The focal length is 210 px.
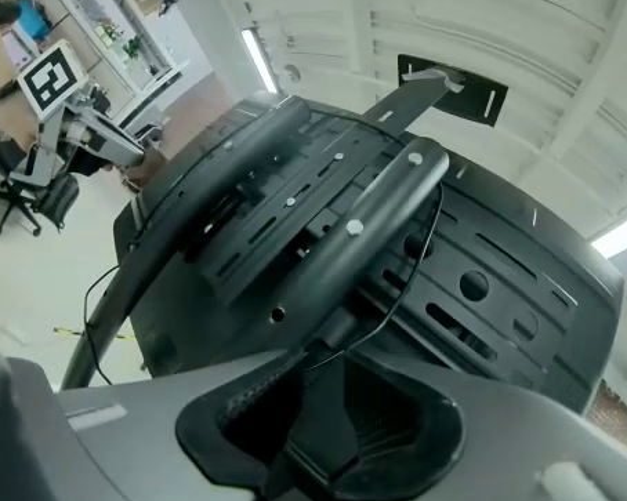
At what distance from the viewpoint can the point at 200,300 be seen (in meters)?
0.290

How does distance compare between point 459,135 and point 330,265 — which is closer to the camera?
point 330,265

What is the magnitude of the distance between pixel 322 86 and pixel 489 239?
83.18 inches

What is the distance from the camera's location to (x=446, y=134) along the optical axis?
55.09 inches

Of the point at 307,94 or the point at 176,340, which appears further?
the point at 307,94

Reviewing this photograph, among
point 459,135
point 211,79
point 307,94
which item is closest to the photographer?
point 459,135

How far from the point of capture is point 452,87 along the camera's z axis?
265 millimetres

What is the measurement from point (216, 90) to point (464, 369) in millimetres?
6706

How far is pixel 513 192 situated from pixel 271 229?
1.381 feet

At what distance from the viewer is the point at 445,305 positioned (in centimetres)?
16.4

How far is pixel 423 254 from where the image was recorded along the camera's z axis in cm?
18.0

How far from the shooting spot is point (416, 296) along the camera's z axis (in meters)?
0.175

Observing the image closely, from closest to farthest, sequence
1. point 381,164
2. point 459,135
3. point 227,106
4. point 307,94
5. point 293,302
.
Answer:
point 293,302 < point 381,164 < point 459,135 < point 307,94 < point 227,106

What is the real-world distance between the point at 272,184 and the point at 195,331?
237 mm

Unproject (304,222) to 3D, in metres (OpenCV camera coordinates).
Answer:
(-0.010, -0.031, 0.231)

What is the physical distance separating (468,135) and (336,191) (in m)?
1.752

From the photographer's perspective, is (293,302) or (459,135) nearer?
(293,302)

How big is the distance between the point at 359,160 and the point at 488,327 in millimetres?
230

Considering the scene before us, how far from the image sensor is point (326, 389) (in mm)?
220

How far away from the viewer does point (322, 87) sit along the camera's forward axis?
5.571ft

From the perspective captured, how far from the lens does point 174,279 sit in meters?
0.322

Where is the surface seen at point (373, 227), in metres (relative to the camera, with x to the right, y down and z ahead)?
(0.048, -0.019, 0.162)

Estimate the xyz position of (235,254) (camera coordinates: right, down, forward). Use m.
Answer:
(-0.092, 0.005, 0.238)
